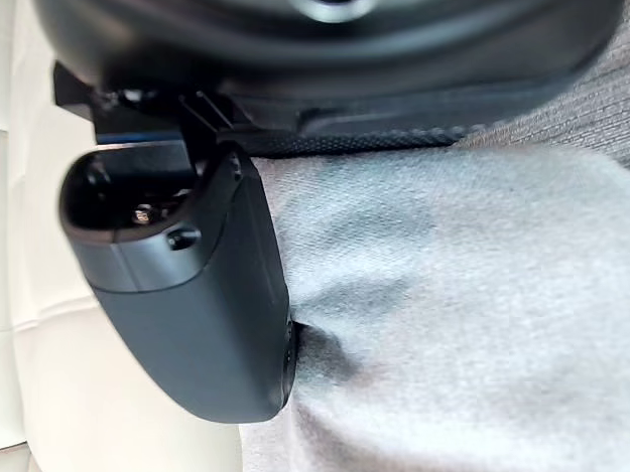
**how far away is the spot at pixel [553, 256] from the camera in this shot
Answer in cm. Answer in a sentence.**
The z-distance from the camera to the spot at pixel [553, 256] is 7.4cm.

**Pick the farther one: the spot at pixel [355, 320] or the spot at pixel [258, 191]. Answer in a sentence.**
Of the pair the spot at pixel [355, 320] and the spot at pixel [258, 191], the one farther out is the spot at pixel [355, 320].

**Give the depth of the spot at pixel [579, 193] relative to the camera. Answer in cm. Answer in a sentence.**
The spot at pixel [579, 193] appears at a camera distance of 7.5cm.

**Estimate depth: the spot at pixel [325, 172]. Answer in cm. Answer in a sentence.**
The depth of the spot at pixel [325, 172] is 8.6cm.

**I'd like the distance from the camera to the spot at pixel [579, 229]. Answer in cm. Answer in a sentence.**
From where the picture was taken, the spot at pixel [579, 229] is about 7.4cm away.

